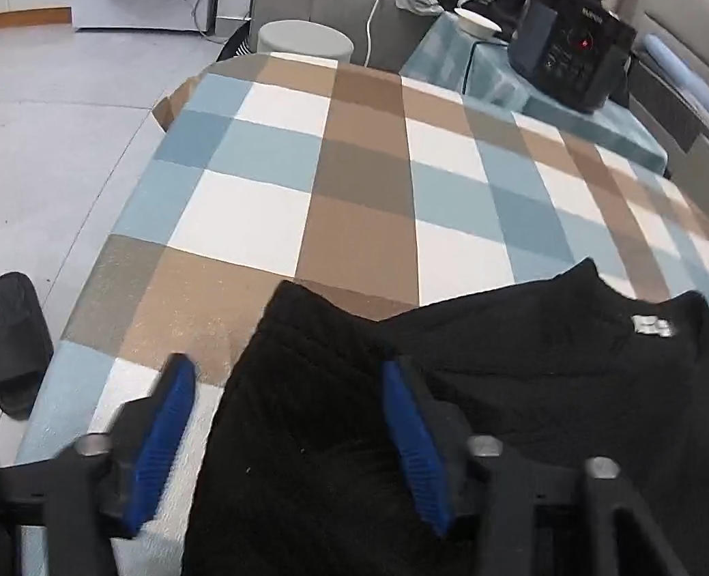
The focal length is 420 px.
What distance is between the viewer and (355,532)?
0.140 metres

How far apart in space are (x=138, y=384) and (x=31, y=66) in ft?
5.188

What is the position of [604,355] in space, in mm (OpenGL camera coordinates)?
(153, -43, -221)

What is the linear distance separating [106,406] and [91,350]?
0.027m

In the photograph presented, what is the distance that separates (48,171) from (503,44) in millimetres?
1216

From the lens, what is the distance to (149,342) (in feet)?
0.538

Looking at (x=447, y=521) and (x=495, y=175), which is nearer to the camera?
(x=447, y=521)

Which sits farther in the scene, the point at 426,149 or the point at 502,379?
the point at 426,149

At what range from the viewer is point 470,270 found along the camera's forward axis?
0.798ft

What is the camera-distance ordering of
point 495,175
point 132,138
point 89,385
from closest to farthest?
point 89,385 < point 495,175 < point 132,138

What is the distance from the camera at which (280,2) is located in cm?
112.2

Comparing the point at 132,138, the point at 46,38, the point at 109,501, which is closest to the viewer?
the point at 109,501

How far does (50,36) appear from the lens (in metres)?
1.161

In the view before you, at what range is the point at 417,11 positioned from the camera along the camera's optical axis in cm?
109.2

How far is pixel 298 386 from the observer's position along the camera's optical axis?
0.156m

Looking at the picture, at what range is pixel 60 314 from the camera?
2.011 feet

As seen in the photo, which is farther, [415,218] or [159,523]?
[415,218]

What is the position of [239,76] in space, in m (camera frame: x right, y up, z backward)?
(-0.093, 0.179, -0.316)

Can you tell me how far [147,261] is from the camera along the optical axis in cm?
18.7

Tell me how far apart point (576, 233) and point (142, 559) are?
34.4 cm

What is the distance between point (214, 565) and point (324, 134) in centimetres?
27.1

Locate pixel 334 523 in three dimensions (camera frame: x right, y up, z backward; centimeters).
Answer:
(-0.5, -8.8, -14.0)

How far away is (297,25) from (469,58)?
0.558 metres
